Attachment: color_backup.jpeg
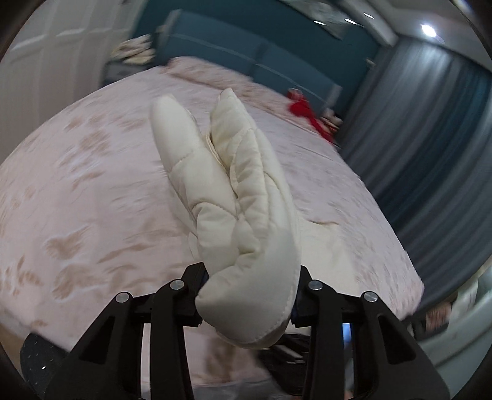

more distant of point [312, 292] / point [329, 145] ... Point [329, 145].
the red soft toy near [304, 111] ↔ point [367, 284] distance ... 152.9 cm.
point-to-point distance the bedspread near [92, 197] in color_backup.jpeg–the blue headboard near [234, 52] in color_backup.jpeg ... 177.1 cm.
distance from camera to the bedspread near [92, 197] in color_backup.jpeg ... 27.9 cm.
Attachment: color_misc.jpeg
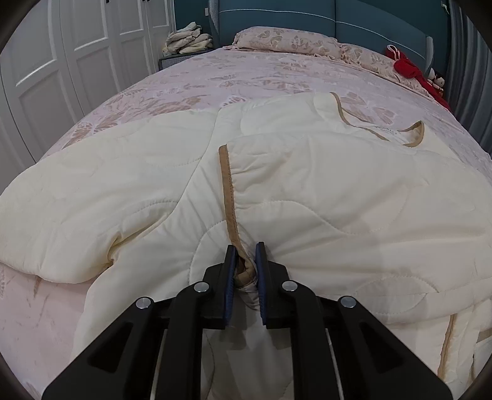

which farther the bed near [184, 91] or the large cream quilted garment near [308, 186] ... The bed.
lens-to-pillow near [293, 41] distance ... 82.2 cm.
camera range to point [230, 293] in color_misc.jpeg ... 7.4 cm.
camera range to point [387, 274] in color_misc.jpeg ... 8.5 cm.
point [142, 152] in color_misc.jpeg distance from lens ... 14.9 cm.
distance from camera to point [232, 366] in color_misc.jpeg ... 6.9 cm.
